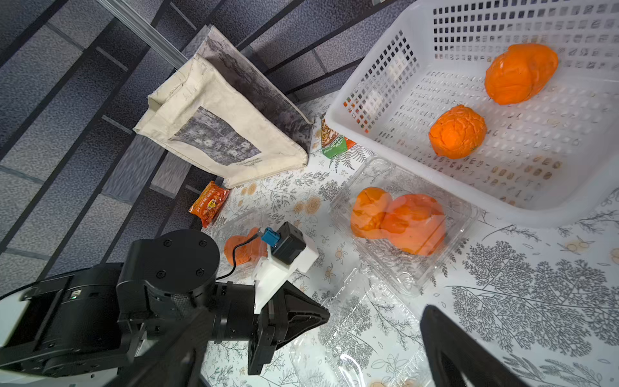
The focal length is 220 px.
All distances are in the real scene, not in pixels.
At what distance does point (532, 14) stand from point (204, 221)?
31.65 inches

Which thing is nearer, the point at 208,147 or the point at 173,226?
the point at 208,147

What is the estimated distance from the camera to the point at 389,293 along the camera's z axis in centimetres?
31.0

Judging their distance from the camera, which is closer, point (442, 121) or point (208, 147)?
point (442, 121)

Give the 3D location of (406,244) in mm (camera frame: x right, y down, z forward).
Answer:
(122, 59, 279)

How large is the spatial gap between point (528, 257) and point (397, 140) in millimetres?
244

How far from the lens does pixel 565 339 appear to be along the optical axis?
20.4cm

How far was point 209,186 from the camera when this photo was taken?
76.6cm

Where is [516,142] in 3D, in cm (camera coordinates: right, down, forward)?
(27.5, -6.6, 29.1)

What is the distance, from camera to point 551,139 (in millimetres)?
270

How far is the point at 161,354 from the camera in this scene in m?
0.07

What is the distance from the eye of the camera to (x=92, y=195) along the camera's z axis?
1.922 ft

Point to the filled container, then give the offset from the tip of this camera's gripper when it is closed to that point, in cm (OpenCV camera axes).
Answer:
(407,282), offset (13.2, 6.4, 20.8)

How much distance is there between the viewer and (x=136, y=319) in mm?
191

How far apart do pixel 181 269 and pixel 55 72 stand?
725 millimetres

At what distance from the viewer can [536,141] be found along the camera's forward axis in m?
0.28

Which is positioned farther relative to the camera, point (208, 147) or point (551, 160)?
point (208, 147)

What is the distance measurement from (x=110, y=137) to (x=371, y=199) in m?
0.74
